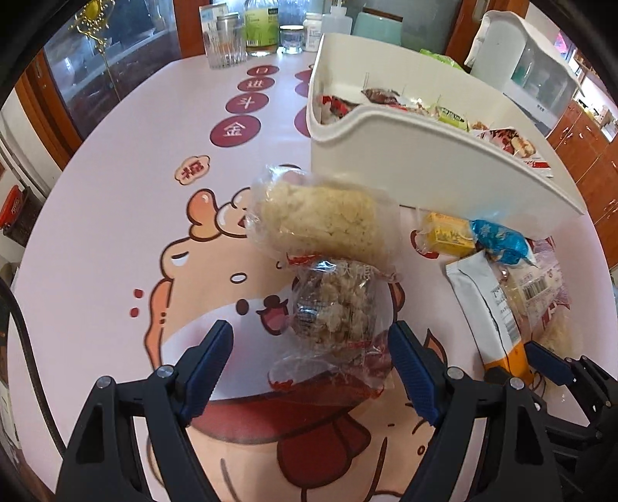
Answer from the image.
Query: How much is the distance from the spot at <313, 394> to the spot at <334, 289> (cm)? No need to be exact.
Result: It comes to 7 centimeters.
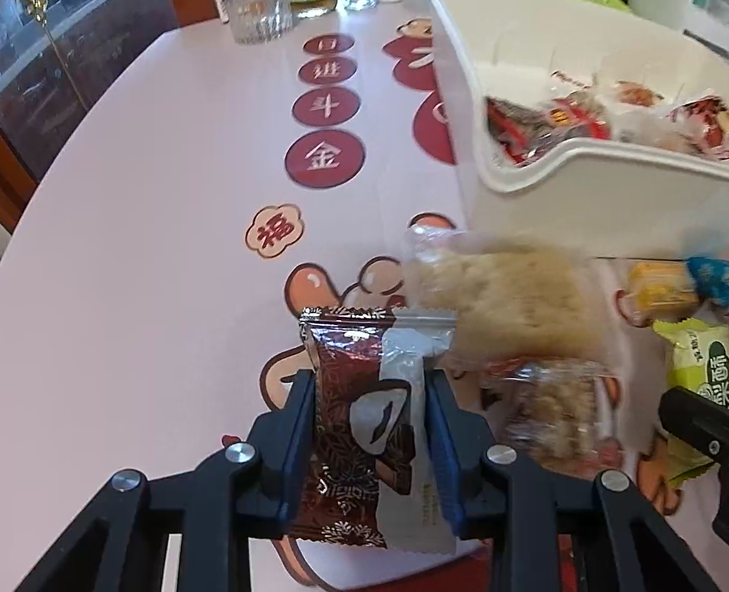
Query: How much is the distance from the spot at <266, 380> to the spot at <48, 332> (cm)? No need to be exact.
Result: It comes to 17 centimeters.
